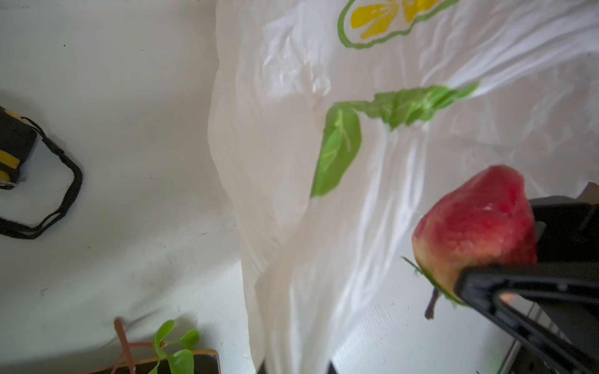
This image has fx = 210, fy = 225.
Where along the depth axis is the spot at (215, 360), counting from the camera?

about 18.8 centimeters

How far away does the spot at (462, 232) sit from the point where this was shot?

about 10.5 centimeters

How much more remote from the camera is the spot at (181, 47) than the spot at (98, 268)?

about 8.9 centimeters

Estimate how far from the lens the spot at (316, 314) is.

about 8.8 centimeters

